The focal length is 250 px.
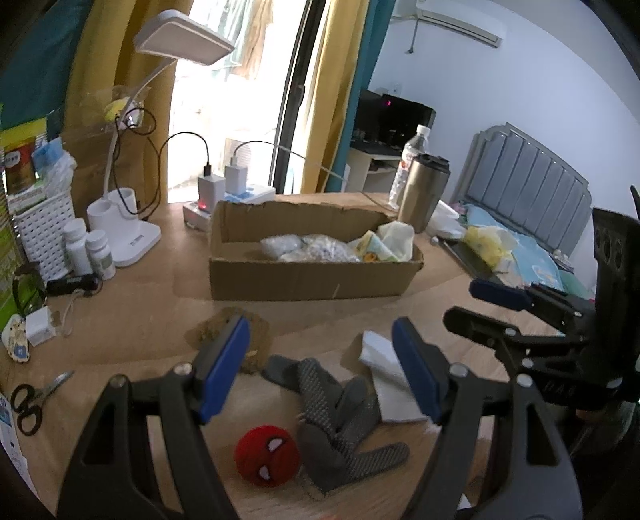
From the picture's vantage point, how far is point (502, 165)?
1594 millimetres

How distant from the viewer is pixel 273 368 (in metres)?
0.21

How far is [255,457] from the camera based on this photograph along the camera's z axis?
123mm

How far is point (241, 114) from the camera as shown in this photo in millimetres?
1461

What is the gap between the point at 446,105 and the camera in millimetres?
1621

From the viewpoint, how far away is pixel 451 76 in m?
1.46

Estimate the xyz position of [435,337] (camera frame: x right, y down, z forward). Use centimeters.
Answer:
(15.1, 10.2, 28.0)

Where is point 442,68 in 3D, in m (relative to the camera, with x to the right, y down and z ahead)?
(1.087, -1.661, 1.453)

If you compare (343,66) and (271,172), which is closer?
(343,66)

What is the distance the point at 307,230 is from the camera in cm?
36.7

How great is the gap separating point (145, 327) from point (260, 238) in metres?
0.20

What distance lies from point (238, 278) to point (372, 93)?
1793 millimetres

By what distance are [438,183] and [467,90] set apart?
6.456 ft

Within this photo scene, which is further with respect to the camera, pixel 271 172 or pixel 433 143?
pixel 433 143

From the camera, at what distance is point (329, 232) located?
0.38 meters

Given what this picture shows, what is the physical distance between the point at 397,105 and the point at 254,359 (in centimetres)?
203.3

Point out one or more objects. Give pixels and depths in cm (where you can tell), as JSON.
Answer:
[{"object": "white basket", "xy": [41, 232]}, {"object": "brown plush", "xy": [256, 334], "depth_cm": 21.0}, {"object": "power strip", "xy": [261, 194], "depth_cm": 46.0}, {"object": "open cardboard box", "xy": [312, 282], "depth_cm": 26.8}, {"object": "red spider-face ball", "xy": [267, 450], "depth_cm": 12.9}, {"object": "grey dotted glove", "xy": [340, 419], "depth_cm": 16.5}]

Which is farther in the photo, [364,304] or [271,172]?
[271,172]
